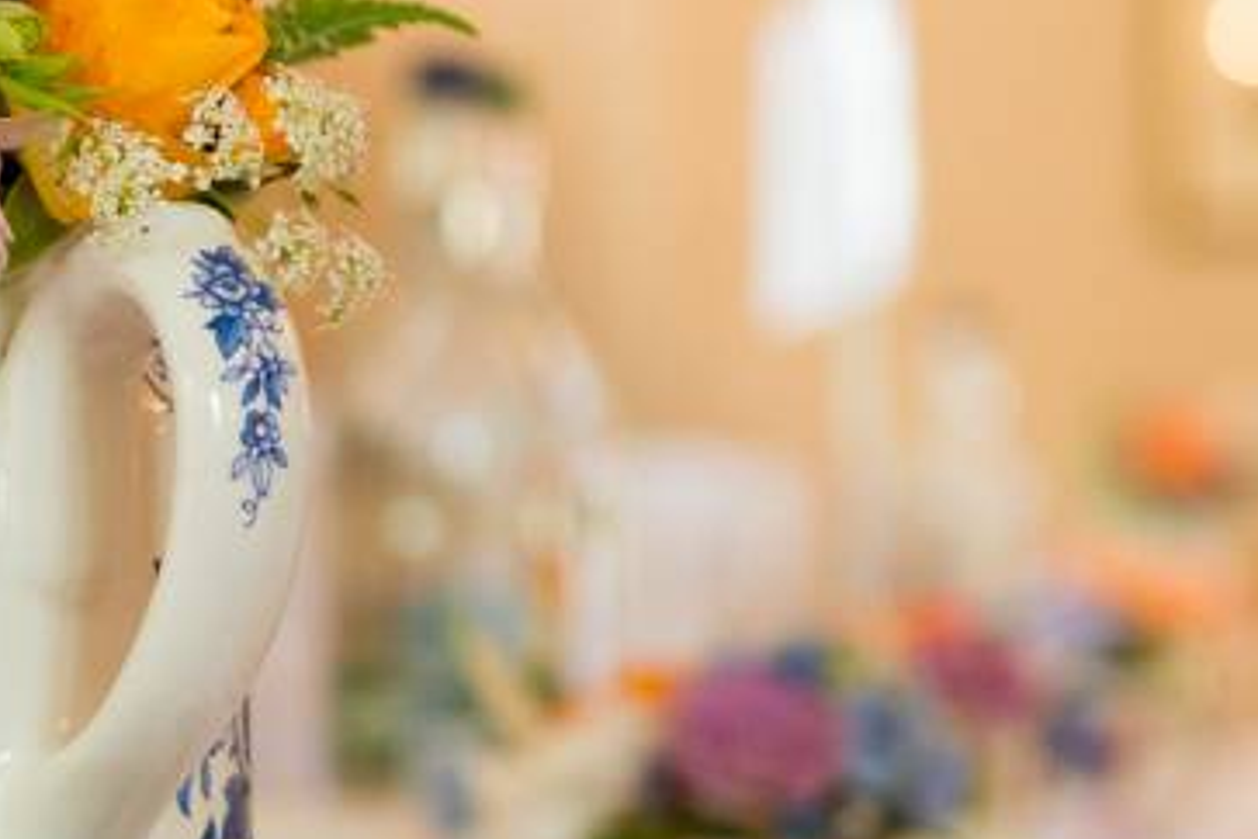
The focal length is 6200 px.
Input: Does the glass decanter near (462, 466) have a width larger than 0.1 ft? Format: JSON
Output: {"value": true}
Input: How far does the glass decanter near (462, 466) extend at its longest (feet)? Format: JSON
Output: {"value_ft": 0.8}
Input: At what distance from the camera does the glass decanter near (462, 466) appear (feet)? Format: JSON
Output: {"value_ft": 6.1}
